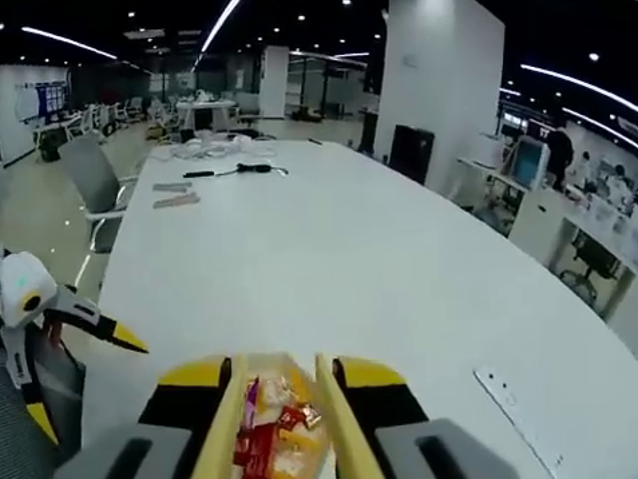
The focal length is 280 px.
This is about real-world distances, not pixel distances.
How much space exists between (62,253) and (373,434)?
103.36 inches

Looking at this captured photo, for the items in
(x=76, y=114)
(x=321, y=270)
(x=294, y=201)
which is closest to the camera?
(x=321, y=270)

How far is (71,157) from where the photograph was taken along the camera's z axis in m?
0.91

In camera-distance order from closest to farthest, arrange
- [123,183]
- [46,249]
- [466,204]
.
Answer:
[123,183] < [46,249] < [466,204]

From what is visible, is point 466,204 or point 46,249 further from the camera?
point 466,204

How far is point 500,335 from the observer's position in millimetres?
467

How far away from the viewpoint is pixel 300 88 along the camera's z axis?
5466mm

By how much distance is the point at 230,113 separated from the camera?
5004mm

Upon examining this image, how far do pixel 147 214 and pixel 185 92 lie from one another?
19.613 ft

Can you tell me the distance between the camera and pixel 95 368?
0.28 meters

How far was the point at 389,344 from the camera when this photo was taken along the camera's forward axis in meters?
0.43

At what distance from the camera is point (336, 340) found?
16.95 inches

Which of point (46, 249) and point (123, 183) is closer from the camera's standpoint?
point (123, 183)

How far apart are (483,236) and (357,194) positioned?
1.584 feet

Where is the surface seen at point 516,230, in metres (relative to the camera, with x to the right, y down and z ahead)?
(1.603, -0.062, 1.860)

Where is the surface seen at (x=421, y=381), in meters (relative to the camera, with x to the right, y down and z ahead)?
(0.163, 0.216, 0.373)

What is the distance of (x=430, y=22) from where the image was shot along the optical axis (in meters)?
2.13

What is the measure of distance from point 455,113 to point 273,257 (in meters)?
2.63

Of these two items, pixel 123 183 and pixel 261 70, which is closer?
pixel 123 183

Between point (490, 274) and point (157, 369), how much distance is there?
0.77 m

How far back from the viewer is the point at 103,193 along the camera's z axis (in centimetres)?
112.1

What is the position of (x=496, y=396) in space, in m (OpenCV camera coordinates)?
(0.301, 0.254, 0.341)

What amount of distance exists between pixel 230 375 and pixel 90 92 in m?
7.42
